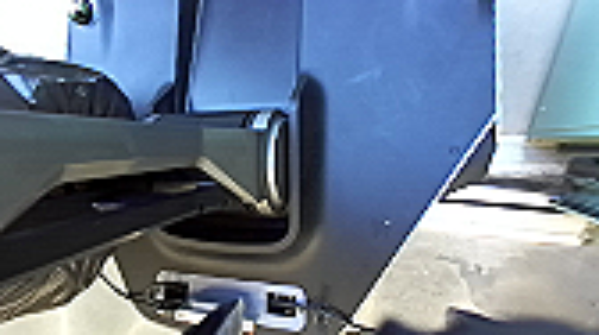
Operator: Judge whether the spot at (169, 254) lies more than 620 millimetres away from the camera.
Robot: No.
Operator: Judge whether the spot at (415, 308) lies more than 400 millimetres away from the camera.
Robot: Yes.
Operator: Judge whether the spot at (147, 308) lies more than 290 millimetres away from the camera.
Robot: Yes.
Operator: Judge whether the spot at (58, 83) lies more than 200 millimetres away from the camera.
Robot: Yes.
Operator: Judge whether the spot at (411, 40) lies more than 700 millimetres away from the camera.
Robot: No.
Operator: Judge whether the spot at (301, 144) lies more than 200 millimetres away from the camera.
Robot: Yes.
